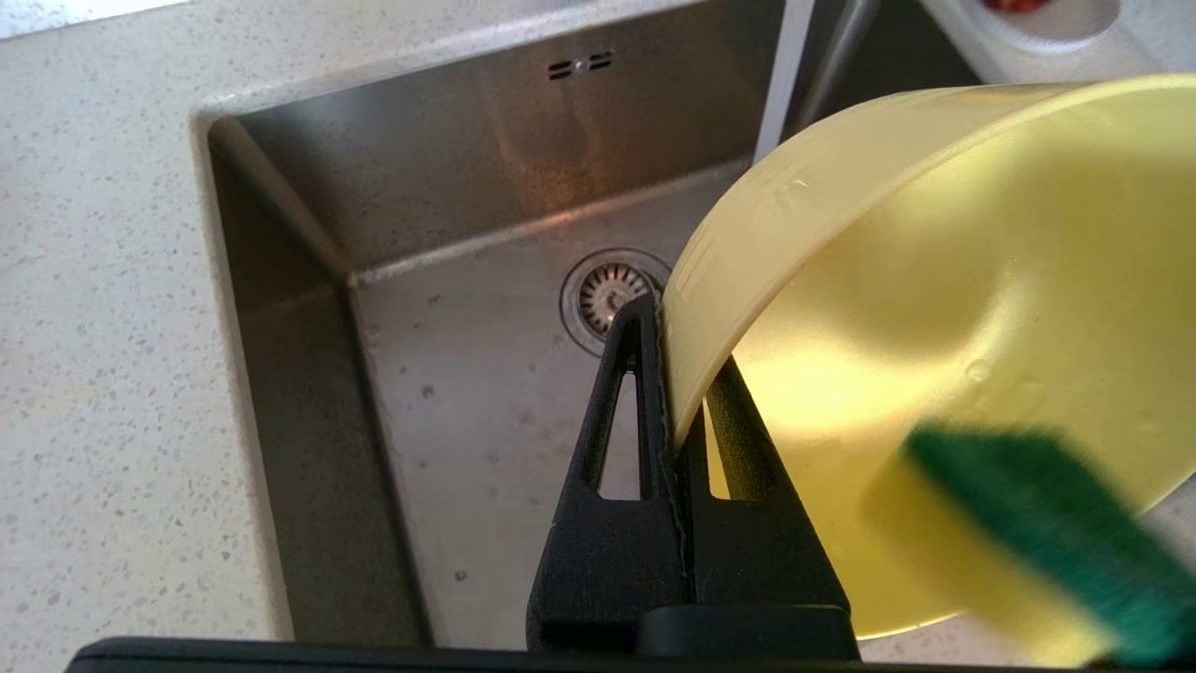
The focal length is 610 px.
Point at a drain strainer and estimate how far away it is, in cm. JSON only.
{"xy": [617, 274], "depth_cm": 56.7}
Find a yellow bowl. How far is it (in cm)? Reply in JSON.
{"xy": [936, 269], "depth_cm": 15.3}
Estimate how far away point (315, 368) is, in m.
0.411
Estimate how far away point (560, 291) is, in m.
0.558
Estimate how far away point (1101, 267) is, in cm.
13.7
